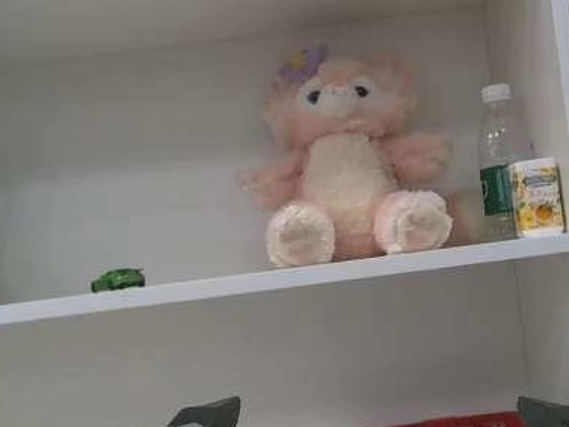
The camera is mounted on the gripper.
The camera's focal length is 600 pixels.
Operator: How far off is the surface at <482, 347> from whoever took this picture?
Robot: About 30.6 in from the camera.
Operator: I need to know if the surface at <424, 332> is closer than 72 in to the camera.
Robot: yes
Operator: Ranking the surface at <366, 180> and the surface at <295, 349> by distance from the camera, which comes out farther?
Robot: The surface at <295, 349> is more distant.
